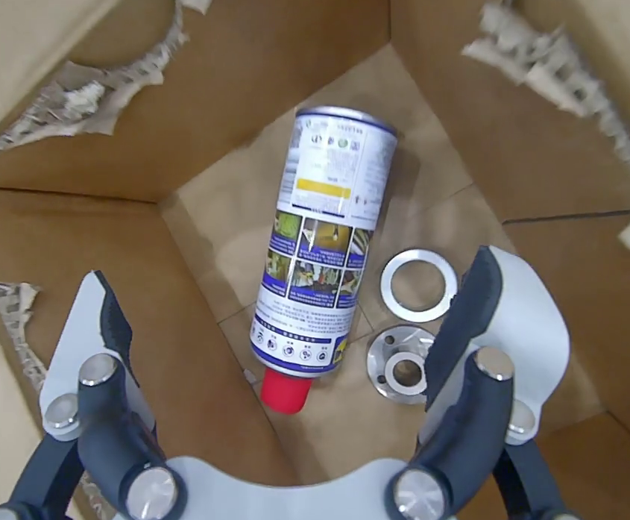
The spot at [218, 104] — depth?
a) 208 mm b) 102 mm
a
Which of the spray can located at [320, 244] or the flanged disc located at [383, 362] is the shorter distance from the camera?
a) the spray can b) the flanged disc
a
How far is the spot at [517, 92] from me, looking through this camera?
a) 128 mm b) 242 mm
a
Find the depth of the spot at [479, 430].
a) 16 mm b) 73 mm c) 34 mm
b
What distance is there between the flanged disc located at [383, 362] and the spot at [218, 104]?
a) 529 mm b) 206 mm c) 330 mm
b
